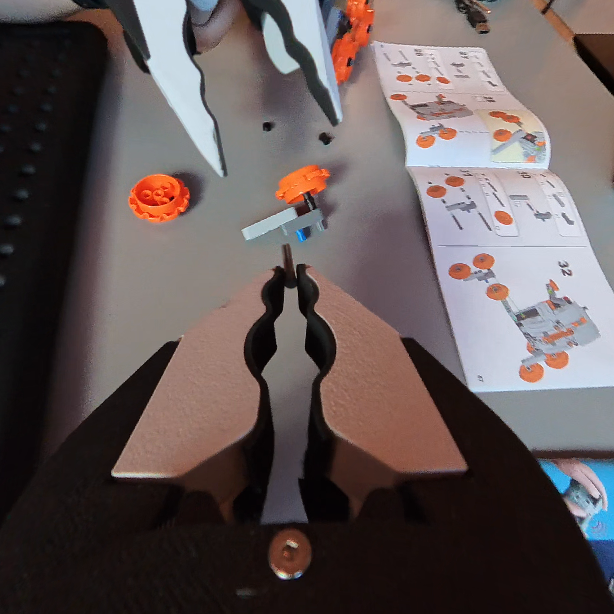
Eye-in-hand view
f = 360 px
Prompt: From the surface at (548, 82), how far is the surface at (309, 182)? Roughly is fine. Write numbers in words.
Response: thirty-two centimetres

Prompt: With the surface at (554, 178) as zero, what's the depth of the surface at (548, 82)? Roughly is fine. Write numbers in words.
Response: eight centimetres

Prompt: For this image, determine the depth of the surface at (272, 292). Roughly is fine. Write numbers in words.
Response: twelve centimetres

